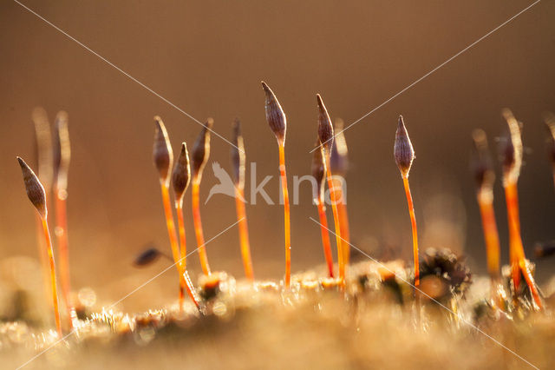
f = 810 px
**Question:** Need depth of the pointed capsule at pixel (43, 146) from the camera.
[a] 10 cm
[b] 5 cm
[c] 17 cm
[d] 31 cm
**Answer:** [b] 5 cm

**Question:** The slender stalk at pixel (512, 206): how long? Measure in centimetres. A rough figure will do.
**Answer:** 1 cm.

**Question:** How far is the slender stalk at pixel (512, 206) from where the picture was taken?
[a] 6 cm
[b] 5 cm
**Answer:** [b] 5 cm

